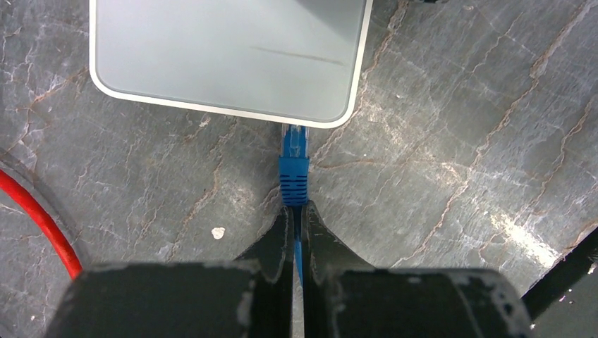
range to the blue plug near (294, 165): 13.3 cm
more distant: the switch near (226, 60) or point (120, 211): point (120, 211)
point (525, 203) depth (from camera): 15.5 cm
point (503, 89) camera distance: 14.3 cm
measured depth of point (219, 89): 12.0 cm
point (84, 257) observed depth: 15.6 cm
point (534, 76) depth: 14.2 cm
